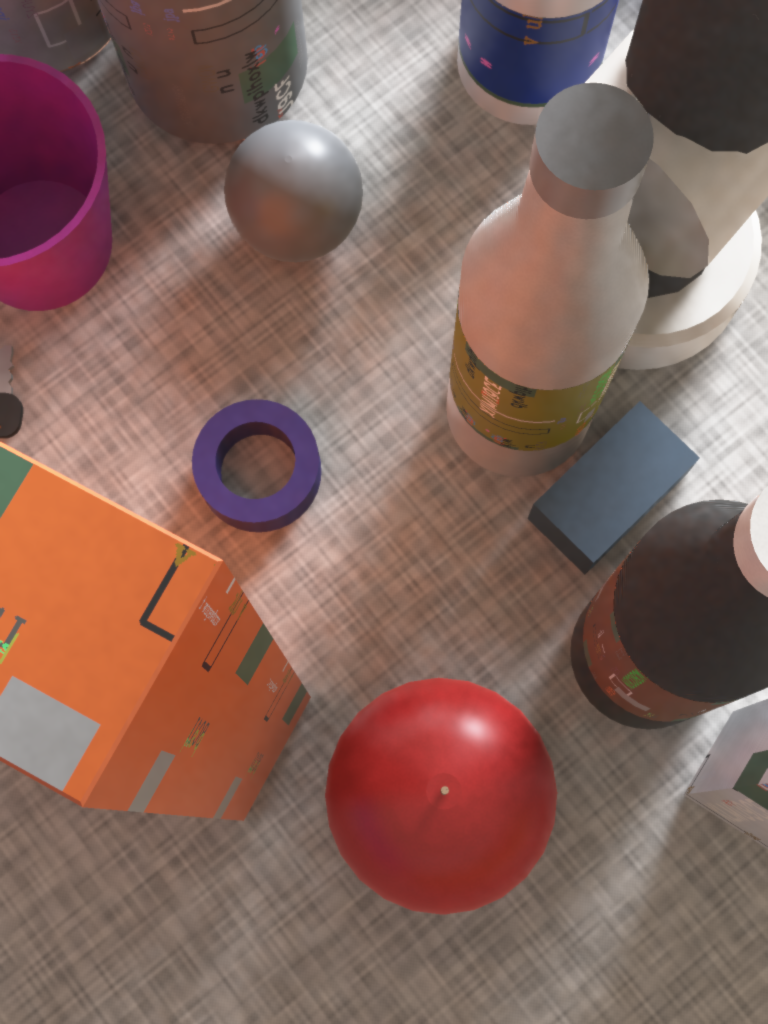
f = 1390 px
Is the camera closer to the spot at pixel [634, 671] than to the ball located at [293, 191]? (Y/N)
Y

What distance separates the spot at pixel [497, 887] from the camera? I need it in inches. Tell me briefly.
18.9 inches or so.

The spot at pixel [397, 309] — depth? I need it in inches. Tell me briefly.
Approximately 23.2 inches.

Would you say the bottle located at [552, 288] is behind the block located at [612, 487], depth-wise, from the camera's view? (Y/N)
N

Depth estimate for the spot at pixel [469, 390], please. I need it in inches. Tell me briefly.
19.7 inches or so.

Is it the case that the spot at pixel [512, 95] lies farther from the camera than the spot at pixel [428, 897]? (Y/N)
Y

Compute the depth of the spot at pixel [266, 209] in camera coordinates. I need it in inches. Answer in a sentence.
I'd say 21.6 inches.

